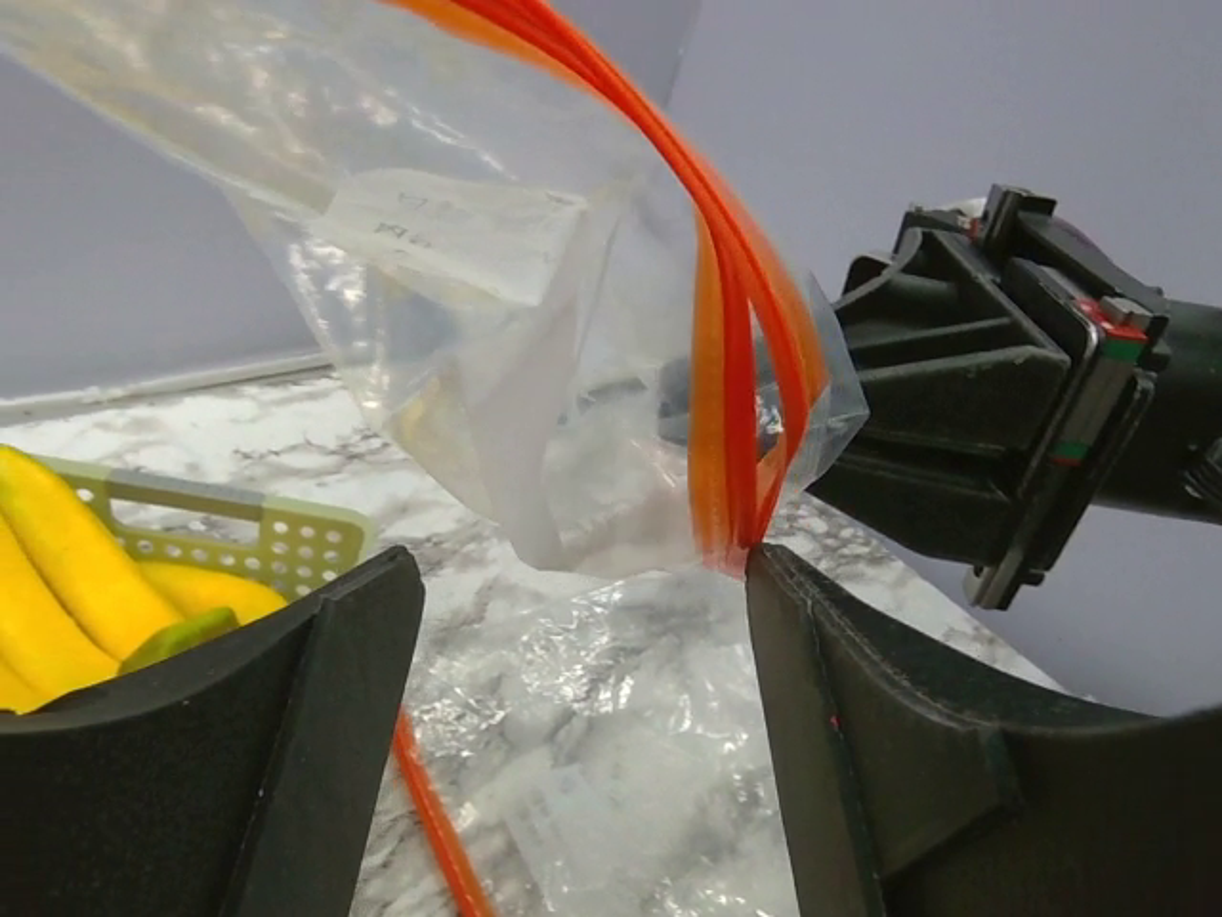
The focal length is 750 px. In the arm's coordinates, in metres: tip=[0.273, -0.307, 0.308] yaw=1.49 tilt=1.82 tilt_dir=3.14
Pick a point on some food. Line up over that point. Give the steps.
Food: at (90, 574)
Spot straight below the gripper: (581, 561)
Error right in the image ~ -0.200 m
Error up in the image ~ 0.158 m
Image right, in the arm's axes = (cos(yaw), sin(yaw)) = (cos(1.49), sin(1.49)) = (0.081, 0.997)
Image up, in the arm's axes = (-sin(yaw), cos(yaw)) = (-0.997, 0.081)
Move = error right * image right + error up * image up = -0.200 * (0.081, 0.997) + 0.158 * (-0.997, 0.081) = (-0.174, -0.187) m
Goal = tip + move = (0.273, -0.307) + (-0.174, -0.187) = (0.099, -0.494) m
Distance to move = sqrt((-0.174)**2 + (-0.187)**2) = 0.255 m
Already lined up (within 0.02 m)? 0.255 >= 0.02, so no
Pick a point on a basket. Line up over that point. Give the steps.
Basket: at (291, 545)
Spot straight below the gripper: (581, 561)
Error right in the image ~ -0.124 m
Error up in the image ~ 0.220 m
Image right, in the arm's axes = (cos(yaw), sin(yaw)) = (cos(1.49), sin(1.49)) = (0.081, 0.997)
Image up, in the arm's axes = (-sin(yaw), cos(yaw)) = (-0.997, 0.081)
Move = error right * image right + error up * image up = -0.124 * (0.081, 0.997) + 0.220 * (-0.997, 0.081) = (-0.229, -0.106) m
Goal = tip + move = (0.273, -0.307) + (-0.229, -0.106) = (0.044, -0.413) m
Distance to move = sqrt((-0.229)**2 + (-0.106)**2) = 0.252 m
Already lined up (within 0.02 m)? 0.252 >= 0.02, so no
